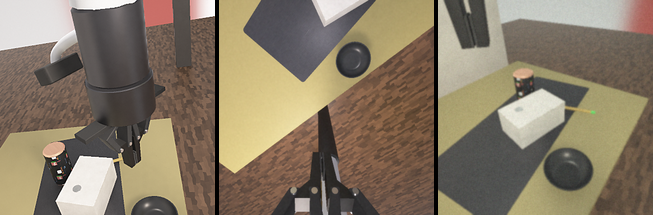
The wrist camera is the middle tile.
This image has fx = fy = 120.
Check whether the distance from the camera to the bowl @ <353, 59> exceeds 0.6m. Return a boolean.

false

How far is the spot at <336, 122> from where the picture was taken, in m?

1.472m

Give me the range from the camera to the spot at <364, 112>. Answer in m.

1.446m

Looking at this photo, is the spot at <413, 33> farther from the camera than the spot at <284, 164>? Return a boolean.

false

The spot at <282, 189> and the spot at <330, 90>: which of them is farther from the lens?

the spot at <282, 189>

